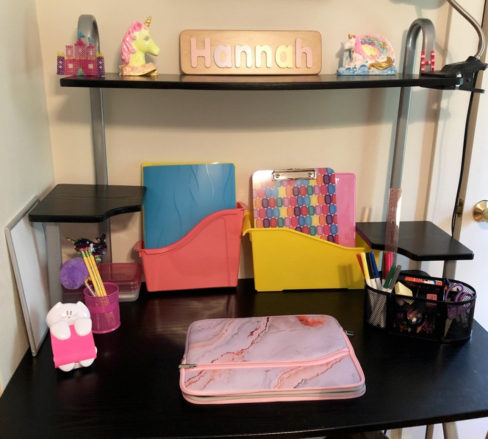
Seen from the camera, the yellow plastic magazine bin at [301, 260] lies at a depth of six feet.
